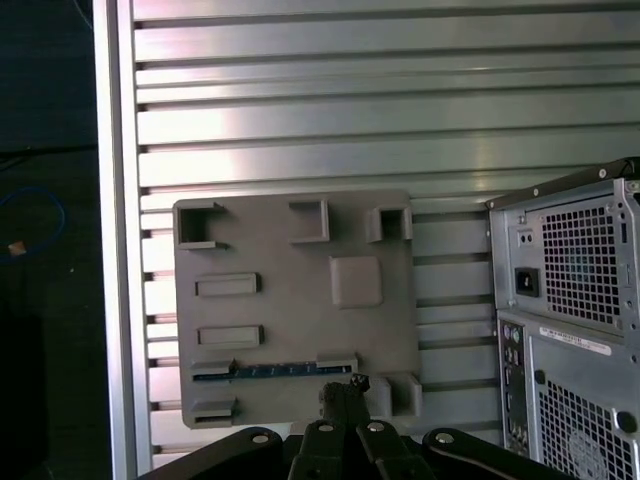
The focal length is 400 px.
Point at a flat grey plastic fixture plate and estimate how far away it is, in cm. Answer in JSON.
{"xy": [290, 299], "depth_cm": 36.0}
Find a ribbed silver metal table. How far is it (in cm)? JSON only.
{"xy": [300, 120], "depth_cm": 37.3}
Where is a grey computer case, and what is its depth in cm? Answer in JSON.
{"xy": [571, 249], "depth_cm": 27.8}
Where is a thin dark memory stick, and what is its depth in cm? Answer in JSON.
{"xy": [275, 371], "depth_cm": 34.3}
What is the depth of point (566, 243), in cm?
28.5
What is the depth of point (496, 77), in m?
0.378
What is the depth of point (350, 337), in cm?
36.2
